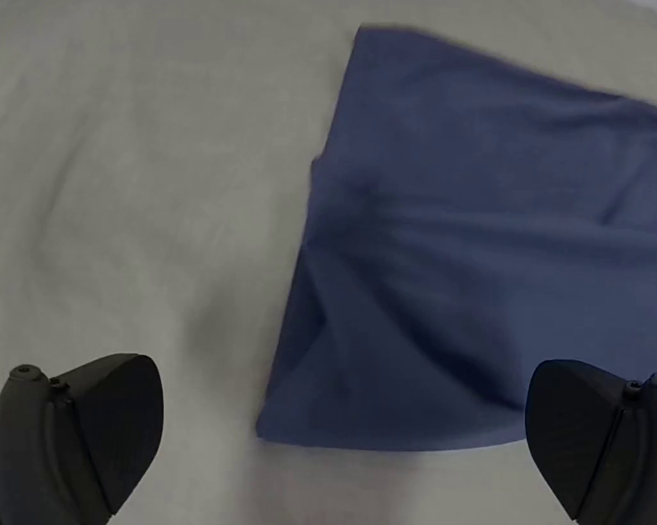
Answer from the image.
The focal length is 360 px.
- closest between the surface at (215,459) and the surface at (290,291): the surface at (215,459)
- closest between the surface at (458,370) and the surface at (638,229): the surface at (458,370)
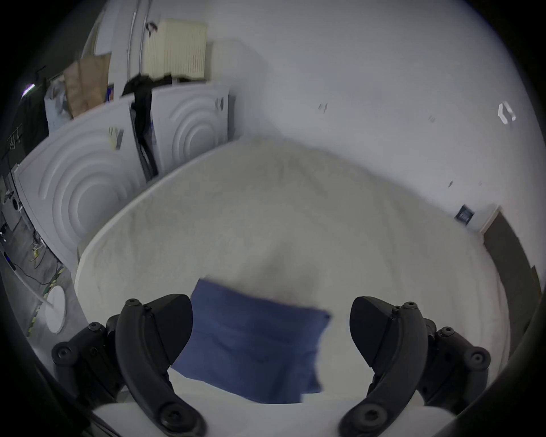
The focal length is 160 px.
- closest between the surface at (168,268) and the surface at (392,212): the surface at (168,268)
- closest between the surface at (232,219) and the surface at (227,297): the surface at (227,297)
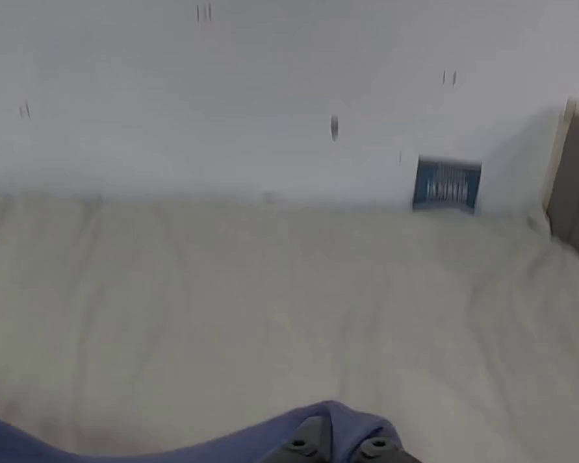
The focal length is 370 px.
- closest between the surface at (110,395) and the surface at (147,228): the surface at (110,395)
- closest between the surface at (145,149) and the surface at (255,44): the surface at (255,44)
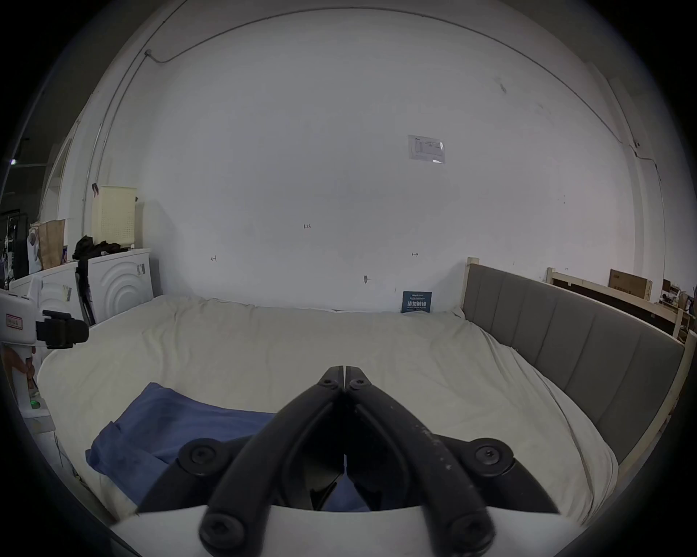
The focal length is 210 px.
- closest between the surface at (482,420) and the surface at (322,223): the surface at (482,420)
- closest between the surface at (486,403) and the surface at (243,114): the surface at (486,403)
